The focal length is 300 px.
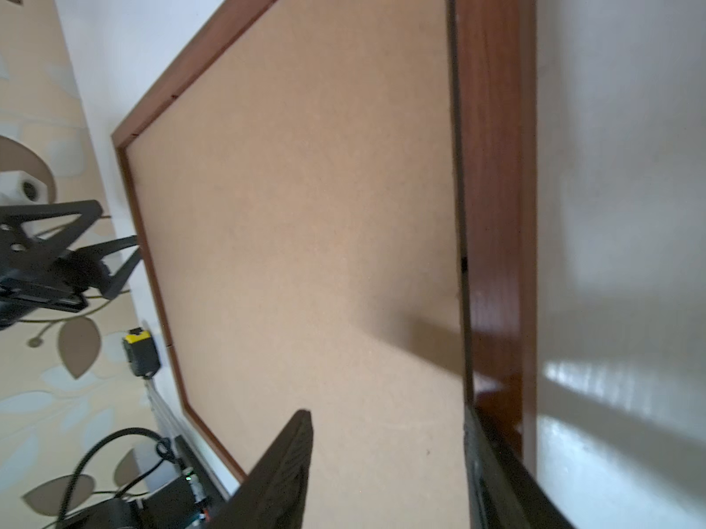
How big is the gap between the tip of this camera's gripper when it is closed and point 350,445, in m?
0.077

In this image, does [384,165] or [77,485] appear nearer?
[384,165]

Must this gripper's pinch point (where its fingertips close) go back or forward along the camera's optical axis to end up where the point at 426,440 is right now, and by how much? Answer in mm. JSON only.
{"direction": "forward", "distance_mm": 26}

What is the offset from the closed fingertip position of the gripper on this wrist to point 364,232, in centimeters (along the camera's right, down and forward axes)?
(-0.5, -6.0, 1.8)

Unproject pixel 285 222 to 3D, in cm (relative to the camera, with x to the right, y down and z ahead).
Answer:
(-3.2, -1.9, 14.9)

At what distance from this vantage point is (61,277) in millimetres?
330

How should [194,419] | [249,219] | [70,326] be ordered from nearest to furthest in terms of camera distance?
1. [249,219]
2. [194,419]
3. [70,326]

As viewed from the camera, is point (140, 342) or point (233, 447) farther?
point (140, 342)

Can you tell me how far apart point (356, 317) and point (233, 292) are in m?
0.120

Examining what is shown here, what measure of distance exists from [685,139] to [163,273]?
428 mm

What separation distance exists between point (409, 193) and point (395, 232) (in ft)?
0.047

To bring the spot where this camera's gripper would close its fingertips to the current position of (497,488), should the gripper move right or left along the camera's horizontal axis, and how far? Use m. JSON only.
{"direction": "right", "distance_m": 0.024}

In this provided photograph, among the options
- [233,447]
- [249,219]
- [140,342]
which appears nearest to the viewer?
[249,219]

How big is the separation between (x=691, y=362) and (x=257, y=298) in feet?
0.617

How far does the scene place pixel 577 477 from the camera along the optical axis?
87 millimetres

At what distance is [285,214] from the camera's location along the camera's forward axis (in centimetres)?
14.8

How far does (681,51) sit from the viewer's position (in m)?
0.052

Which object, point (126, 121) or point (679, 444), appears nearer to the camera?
point (679, 444)

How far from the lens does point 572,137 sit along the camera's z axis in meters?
0.067

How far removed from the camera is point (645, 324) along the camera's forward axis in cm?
6.6

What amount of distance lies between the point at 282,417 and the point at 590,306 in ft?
0.629

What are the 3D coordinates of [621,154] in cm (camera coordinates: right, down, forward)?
(6.2, -2.4, 6.2)

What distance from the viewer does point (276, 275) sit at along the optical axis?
0.546 ft

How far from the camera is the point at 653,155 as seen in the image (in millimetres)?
58

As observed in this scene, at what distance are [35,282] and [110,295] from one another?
0.090 m

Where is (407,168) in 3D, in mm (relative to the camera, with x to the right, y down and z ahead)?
(18, -29, 93)

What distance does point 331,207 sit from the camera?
0.122 m
